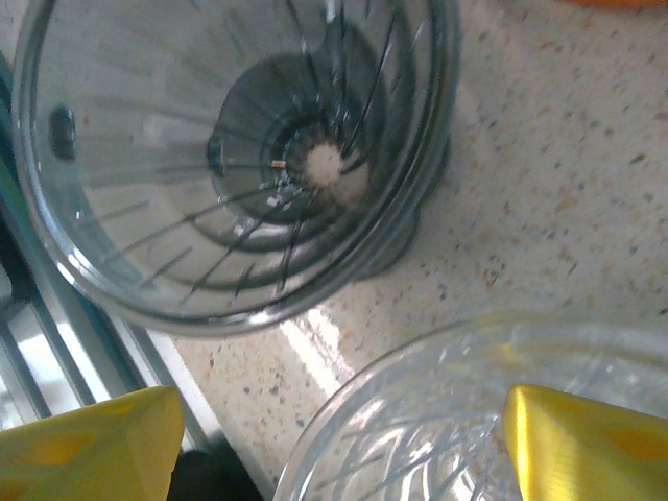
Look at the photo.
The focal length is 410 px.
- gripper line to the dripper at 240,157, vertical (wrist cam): Up by 1.3 inches.
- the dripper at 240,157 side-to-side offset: Left by 1.6 inches.
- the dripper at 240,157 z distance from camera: 6.7 inches.
